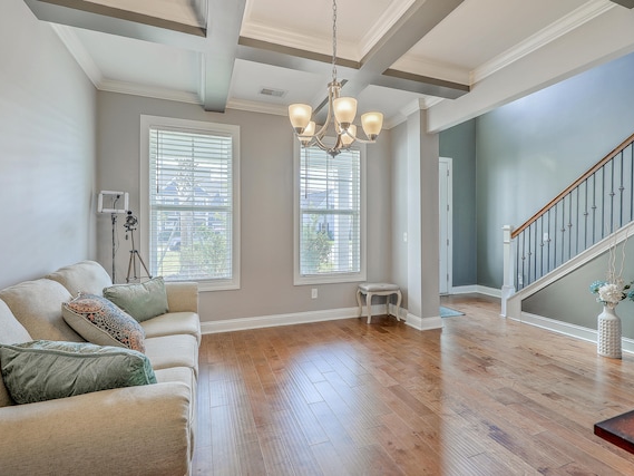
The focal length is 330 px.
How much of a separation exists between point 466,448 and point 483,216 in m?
5.56

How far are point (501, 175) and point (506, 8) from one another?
172 inches

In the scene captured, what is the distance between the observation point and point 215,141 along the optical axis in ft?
13.3

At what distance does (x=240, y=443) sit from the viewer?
1.97 metres

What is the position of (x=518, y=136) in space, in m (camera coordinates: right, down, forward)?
(3.62, -1.81, 5.83)

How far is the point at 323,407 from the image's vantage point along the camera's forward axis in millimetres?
2347

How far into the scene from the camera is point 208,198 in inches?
159

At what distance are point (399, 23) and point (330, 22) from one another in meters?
0.57

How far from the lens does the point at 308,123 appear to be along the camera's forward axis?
8.18ft

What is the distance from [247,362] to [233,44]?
8.96ft

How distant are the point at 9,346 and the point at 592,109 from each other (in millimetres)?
6567

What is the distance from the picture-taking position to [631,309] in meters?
3.33

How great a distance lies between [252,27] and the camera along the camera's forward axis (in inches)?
102

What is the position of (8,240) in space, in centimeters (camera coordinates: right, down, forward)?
(-182, 1, 200)

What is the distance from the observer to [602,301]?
327cm

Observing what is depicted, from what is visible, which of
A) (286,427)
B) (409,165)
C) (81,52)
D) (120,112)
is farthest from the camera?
(409,165)

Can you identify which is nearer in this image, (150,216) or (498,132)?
(150,216)

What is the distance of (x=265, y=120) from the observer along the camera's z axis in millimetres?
4245

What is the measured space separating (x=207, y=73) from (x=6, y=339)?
8.41ft

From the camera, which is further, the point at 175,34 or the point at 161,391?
the point at 175,34

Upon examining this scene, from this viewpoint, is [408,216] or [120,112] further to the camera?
[408,216]

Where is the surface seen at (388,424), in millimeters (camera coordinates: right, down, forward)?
(461, 1194, 2114)

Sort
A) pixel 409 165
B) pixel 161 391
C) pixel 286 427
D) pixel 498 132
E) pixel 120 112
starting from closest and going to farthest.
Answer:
1. pixel 161 391
2. pixel 286 427
3. pixel 120 112
4. pixel 409 165
5. pixel 498 132
